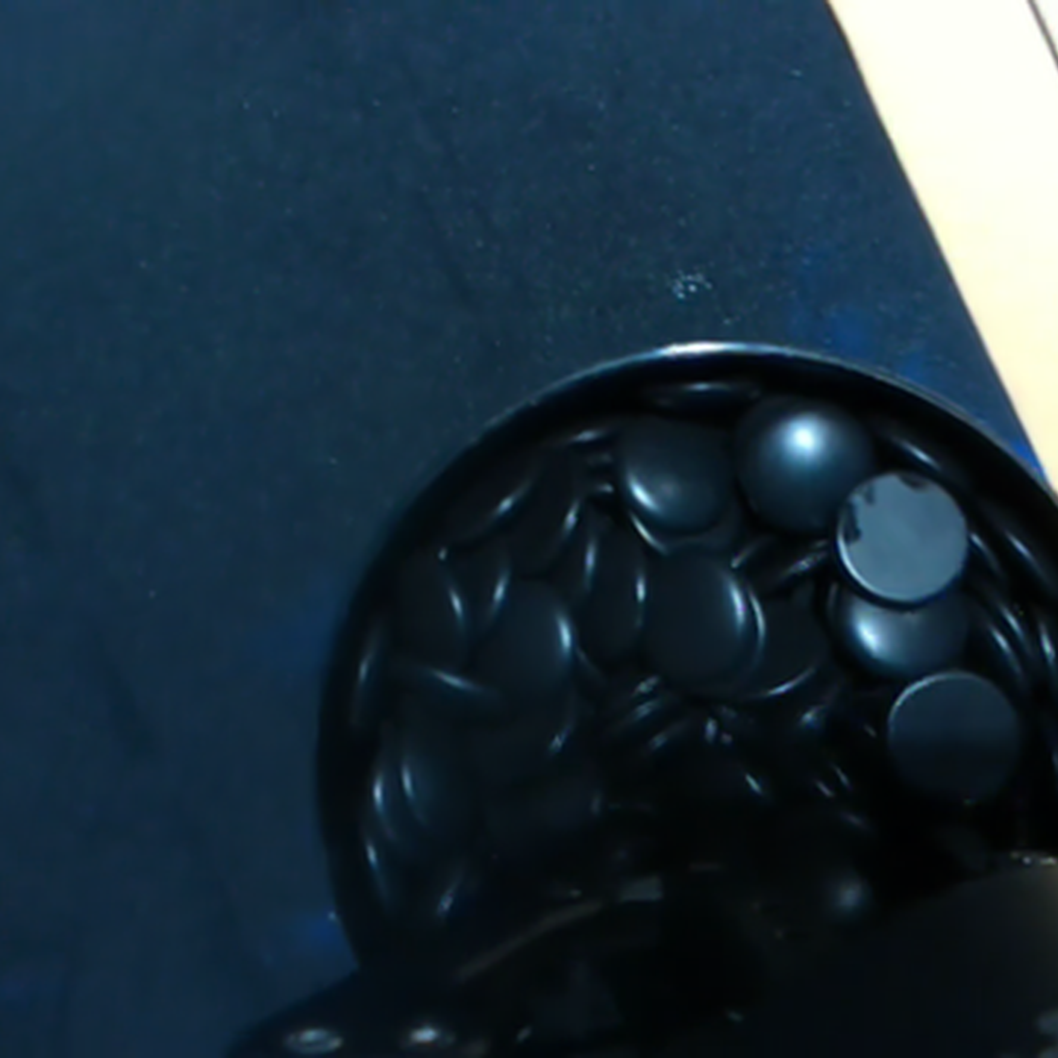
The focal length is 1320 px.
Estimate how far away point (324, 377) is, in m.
0.253
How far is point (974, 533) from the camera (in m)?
0.208
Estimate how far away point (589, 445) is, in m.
0.214
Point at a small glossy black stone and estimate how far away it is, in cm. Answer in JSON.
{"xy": [897, 527], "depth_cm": 20.5}
